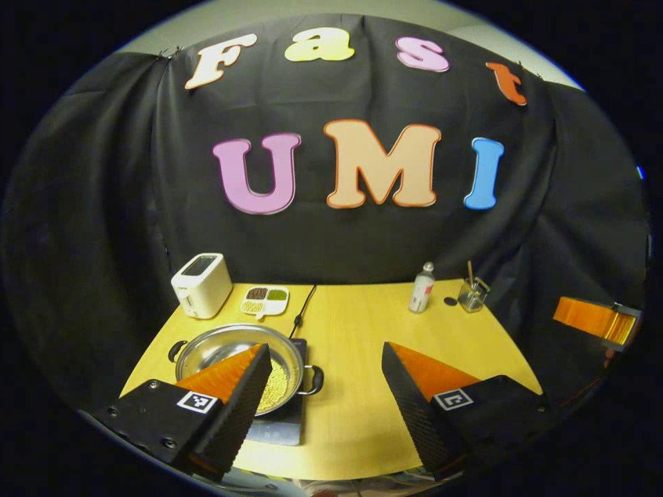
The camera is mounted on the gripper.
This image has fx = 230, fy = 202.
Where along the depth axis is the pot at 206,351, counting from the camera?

roughly 14.3 in

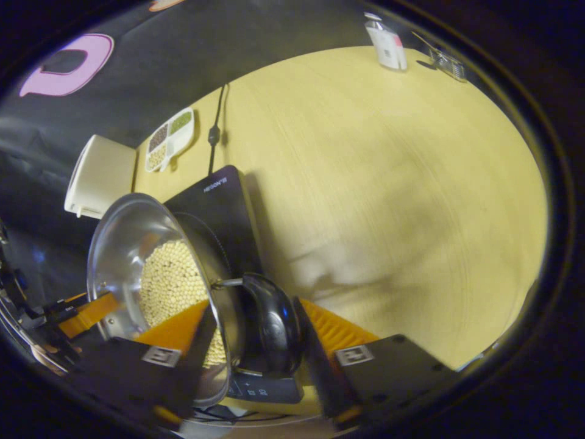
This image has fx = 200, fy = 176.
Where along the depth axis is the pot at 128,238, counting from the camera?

roughly 7.5 in

